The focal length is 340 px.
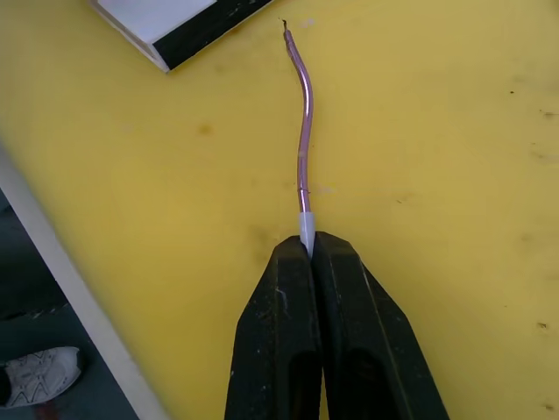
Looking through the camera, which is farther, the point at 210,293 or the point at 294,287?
the point at 210,293

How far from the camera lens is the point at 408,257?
0.107 m

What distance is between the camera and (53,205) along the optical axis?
0.383ft

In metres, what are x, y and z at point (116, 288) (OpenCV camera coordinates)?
(-0.051, 0.024, 0.106)

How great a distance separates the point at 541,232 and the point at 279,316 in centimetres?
9.9

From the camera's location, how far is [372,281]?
0.075 meters

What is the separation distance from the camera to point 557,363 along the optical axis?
0.097m

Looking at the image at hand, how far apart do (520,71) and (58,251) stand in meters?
0.188

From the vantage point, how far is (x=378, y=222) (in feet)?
0.365

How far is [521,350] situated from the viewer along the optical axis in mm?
98

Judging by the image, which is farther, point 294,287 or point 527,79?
point 527,79

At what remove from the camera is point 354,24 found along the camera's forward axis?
0.146 m

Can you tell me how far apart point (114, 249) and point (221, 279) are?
3.7 cm

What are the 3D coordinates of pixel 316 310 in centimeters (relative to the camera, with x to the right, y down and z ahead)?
(0.8, 2.2, 7.4)

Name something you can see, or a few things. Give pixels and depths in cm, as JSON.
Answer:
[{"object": "candle", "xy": [304, 159], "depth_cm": 11.8}]

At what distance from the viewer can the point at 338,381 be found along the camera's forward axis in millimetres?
62

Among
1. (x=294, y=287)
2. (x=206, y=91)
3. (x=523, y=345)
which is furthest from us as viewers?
(x=206, y=91)

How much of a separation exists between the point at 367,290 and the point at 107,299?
0.080 metres
